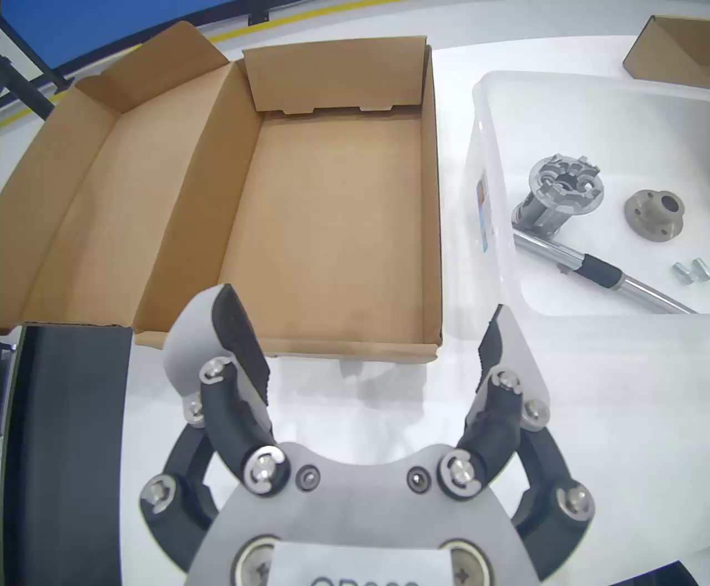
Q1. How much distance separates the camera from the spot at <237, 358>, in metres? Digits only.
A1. 0.091

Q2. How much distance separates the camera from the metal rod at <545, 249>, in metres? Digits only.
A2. 0.232

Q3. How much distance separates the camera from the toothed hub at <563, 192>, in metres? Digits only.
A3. 0.196

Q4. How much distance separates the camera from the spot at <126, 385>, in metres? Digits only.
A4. 0.241

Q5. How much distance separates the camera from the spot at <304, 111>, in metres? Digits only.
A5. 0.311

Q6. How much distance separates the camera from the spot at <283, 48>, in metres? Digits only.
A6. 0.262

